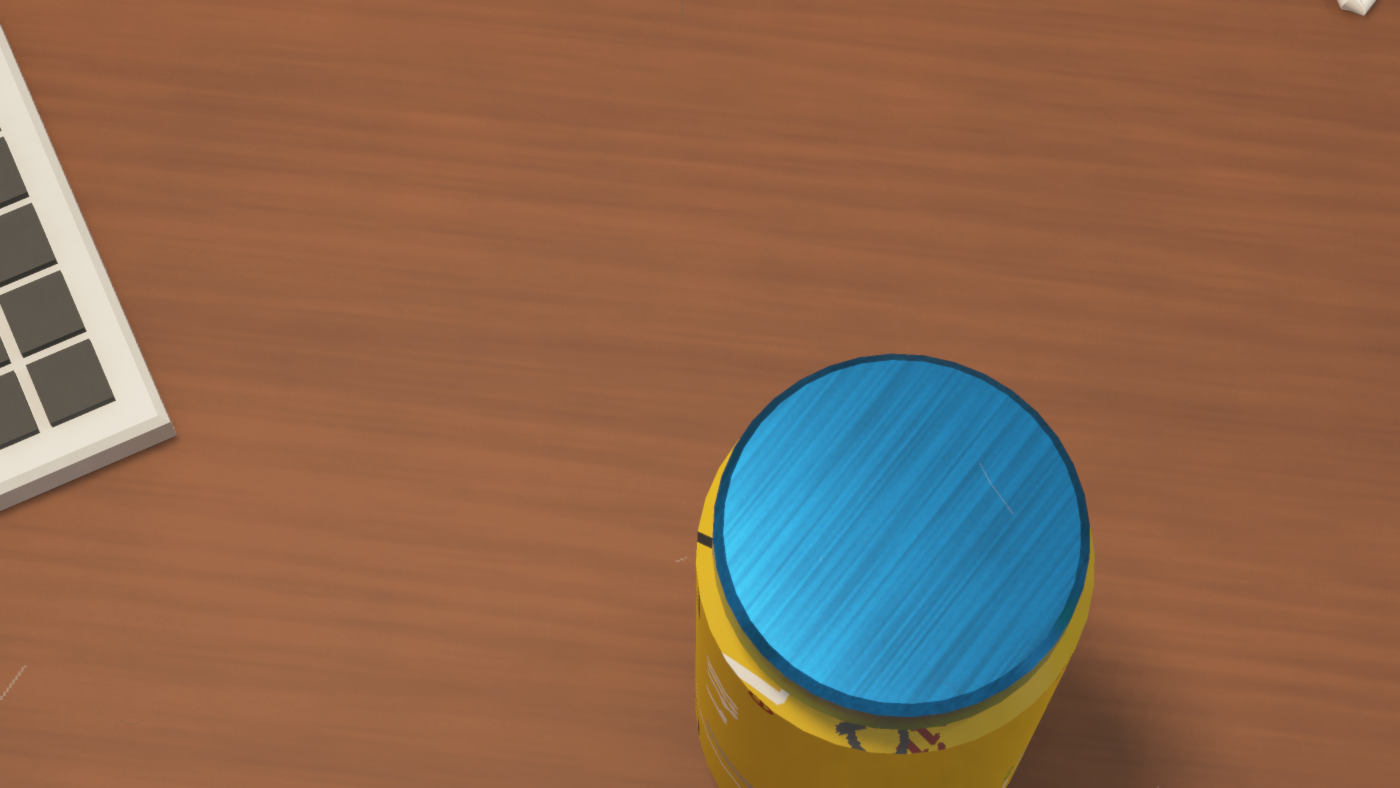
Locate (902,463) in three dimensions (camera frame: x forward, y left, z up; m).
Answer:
(0.563, -0.038, -0.013)

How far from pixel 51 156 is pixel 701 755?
214 millimetres

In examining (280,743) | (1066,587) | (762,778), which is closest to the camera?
(1066,587)

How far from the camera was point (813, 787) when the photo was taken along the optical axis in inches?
24.02

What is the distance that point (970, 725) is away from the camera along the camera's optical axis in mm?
565

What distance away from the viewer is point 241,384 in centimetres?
72.7

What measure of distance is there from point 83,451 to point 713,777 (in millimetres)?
166

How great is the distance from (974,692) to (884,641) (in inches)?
0.74

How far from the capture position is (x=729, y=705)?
0.602m

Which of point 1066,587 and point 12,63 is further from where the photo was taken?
point 12,63

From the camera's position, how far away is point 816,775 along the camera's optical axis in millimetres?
599

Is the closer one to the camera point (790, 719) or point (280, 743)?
point (790, 719)

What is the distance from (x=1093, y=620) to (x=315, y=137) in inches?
8.81

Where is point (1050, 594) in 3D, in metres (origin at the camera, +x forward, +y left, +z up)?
(0.555, -0.064, -0.037)

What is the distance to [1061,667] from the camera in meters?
0.571

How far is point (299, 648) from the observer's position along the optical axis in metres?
0.706

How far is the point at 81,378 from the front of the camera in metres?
0.710
